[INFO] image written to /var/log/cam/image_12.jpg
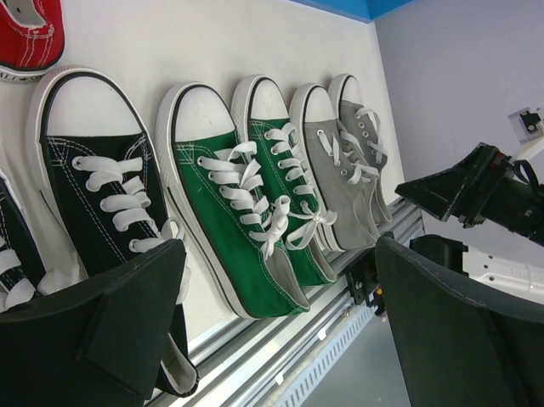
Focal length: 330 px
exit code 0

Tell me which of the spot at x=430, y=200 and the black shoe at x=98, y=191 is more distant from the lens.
spot at x=430, y=200
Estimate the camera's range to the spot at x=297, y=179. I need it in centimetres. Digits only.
37.2
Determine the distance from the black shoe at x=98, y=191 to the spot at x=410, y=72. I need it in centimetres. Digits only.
76.0
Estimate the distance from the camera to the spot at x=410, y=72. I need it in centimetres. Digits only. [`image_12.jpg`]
77.0
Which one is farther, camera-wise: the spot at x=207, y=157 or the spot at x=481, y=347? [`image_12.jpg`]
spot at x=207, y=157
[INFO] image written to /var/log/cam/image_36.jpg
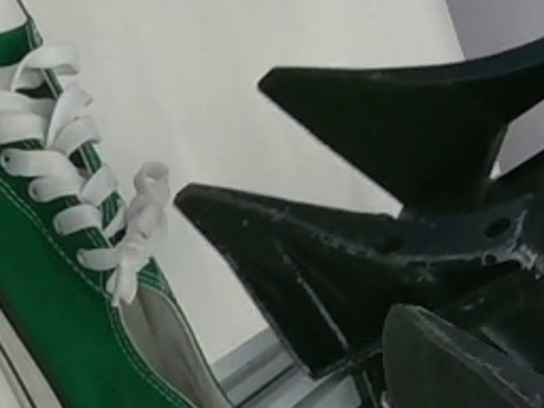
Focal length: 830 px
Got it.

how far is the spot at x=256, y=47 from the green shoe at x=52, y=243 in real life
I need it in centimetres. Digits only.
26.8
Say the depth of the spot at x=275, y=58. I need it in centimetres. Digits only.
57.4
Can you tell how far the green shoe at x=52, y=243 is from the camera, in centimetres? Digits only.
33.0
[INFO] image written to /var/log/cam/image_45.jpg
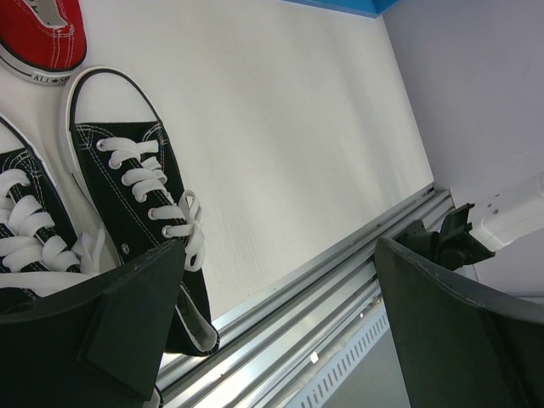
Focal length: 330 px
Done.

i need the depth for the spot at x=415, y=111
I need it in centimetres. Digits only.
81.4
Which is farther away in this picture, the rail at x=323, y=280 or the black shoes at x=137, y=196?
rail
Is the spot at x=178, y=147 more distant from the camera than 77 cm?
No
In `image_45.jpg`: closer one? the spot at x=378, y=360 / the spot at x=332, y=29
spot at x=378, y=360
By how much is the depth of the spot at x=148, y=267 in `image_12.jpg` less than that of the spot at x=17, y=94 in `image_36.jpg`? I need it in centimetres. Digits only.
21.5
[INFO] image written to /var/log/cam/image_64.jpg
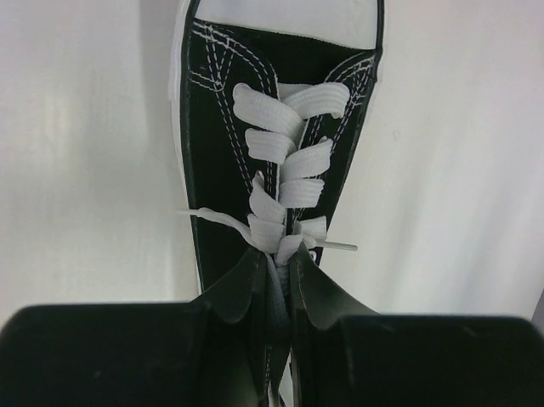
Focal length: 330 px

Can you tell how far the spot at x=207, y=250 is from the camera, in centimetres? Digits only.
17.8
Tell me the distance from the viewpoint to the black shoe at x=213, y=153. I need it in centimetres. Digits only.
15.3
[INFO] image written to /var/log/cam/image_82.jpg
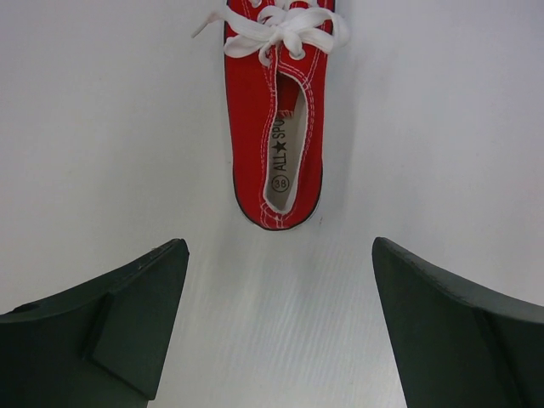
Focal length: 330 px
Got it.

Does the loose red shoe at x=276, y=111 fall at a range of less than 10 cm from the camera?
No
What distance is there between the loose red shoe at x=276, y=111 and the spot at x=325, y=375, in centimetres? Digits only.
19.0
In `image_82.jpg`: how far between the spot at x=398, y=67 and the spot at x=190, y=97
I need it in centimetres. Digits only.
17.2
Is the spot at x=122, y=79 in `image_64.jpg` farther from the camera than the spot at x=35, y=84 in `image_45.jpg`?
No
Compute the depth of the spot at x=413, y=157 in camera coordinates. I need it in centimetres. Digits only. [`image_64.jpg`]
25.9
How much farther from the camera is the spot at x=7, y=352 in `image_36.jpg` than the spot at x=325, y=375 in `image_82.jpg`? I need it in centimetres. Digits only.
10.6
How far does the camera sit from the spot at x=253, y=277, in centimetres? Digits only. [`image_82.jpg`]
25.1
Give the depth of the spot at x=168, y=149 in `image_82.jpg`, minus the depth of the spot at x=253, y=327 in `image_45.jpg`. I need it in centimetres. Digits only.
-9.8
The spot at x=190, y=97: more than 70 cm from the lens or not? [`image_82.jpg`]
No
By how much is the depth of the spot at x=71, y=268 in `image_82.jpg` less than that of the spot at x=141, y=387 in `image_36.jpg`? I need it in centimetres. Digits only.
8.2
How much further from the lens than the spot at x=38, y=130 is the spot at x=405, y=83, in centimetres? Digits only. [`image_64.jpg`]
8.8
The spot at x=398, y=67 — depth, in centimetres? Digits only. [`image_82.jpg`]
26.3
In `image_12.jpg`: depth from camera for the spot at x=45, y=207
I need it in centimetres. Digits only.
23.9
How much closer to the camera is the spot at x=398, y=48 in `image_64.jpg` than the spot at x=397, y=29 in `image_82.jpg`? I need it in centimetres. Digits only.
4.7
